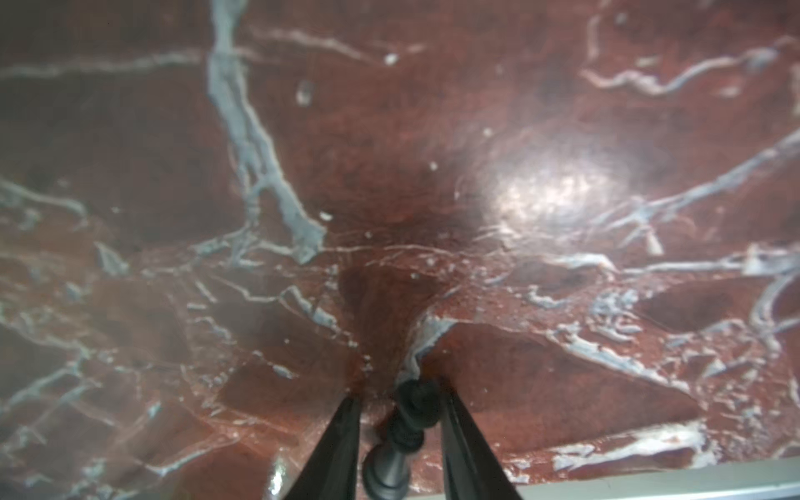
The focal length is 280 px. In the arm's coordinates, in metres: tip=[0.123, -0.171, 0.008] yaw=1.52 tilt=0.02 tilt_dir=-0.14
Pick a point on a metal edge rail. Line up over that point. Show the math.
Metal edge rail: at (649, 480)
Where the gripper would land: (399, 406)
Error right in the image ≈ 0.104 m
Error up in the image ≈ -0.045 m
Image right, in the arm's axes = (cos(yaw), sin(yaw)) = (cos(1.52), sin(1.52)) = (0.051, 0.999)
Image up, in the arm's axes = (-sin(yaw), cos(yaw)) = (-0.999, 0.051)
Move = error right × image right + error up × image up = 0.104 × (0.051, 0.999) + (-0.045) × (-0.999, 0.051) = (0.050, 0.102) m
Goal = tip + move = (0.123, -0.171) + (0.050, 0.102) = (0.173, -0.069) m
Length of the move = √(0.050² + 0.102²) = 0.114 m
Lined up already (within 0.02 m)? 0.114 ≥ 0.02, so no
